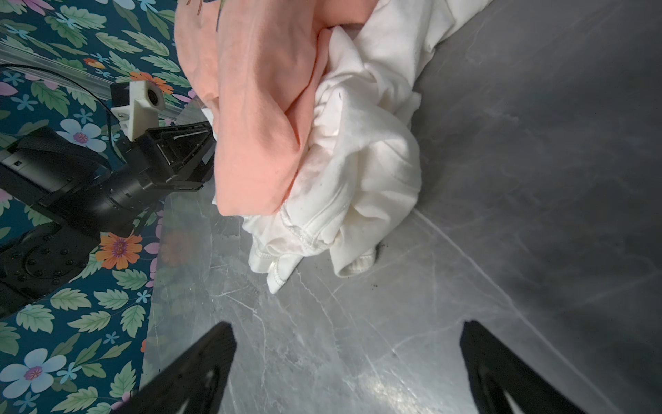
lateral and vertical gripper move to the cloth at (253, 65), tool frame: 4.7 centimeters to the left, then 9.2 centimeters up
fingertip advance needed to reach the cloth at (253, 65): 7.9 centimeters
